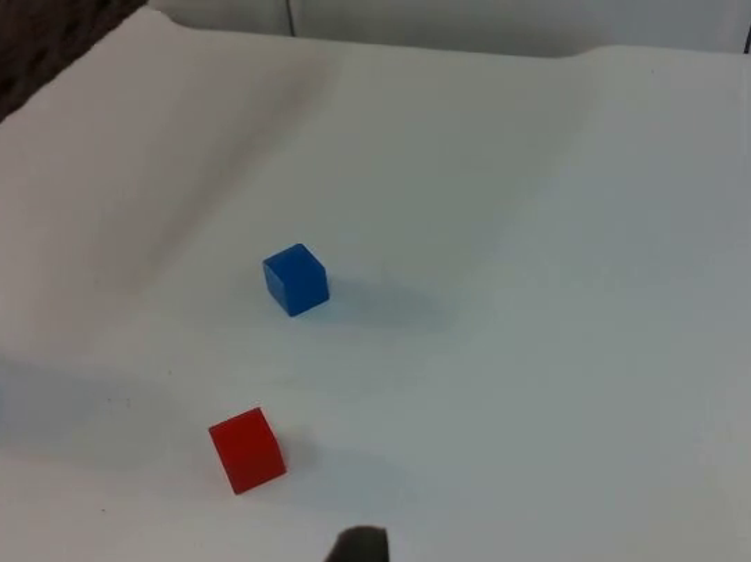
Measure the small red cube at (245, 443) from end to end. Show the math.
Actual size ~ 3.9 cm
Edges: (235, 417), (262, 484)
Size in the image = sqrt((262 - 235)**2 + (484 - 417)**2) = 72 px
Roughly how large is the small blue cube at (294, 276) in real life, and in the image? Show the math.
Actual size ~ 4.0 cm
Edges: (282, 251), (311, 308)
Size in the image = sqrt((311 - 282)**2 + (308 - 251)**2) = 64 px
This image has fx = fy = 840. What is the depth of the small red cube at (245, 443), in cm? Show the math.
Distance = focal length * actual size / size in the image = 840 * 3.9 / 72 = 45.5 cm
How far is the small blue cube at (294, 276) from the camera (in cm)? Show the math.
Distance = focal length * actual size / size in the image = 840 * 4.0 / 64 = 52.5 cm
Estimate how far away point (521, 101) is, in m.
0.679
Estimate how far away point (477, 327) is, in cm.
52.4
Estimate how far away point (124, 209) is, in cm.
60.9
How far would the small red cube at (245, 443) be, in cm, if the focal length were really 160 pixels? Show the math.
Distance = focal length * actual size / size in the image = 160 * 3.9 / 72 = 8.7 cm
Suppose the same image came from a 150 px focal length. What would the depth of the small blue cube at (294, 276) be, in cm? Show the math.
Distance = focal length * actual size / size in the image = 150 * 4.0 / 64 = 9.4 cm
